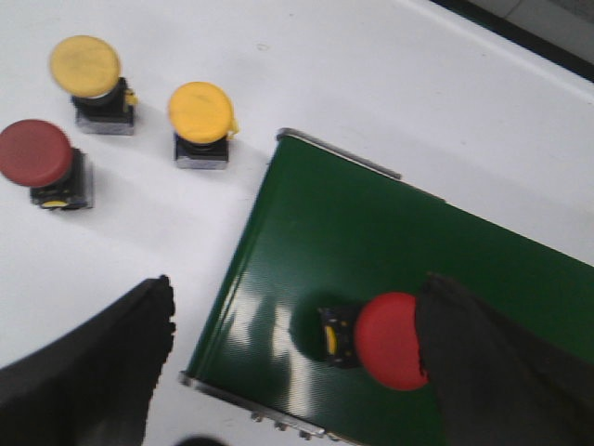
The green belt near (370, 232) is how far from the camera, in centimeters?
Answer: Approximately 27.6 cm
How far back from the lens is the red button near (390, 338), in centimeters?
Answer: Approximately 20.6 cm
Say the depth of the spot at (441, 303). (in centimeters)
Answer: Approximately 10.7 cm
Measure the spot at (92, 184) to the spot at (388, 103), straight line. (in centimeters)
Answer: Approximately 23.6 cm
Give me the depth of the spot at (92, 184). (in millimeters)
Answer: Approximately 314 mm
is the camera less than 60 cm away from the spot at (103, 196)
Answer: Yep
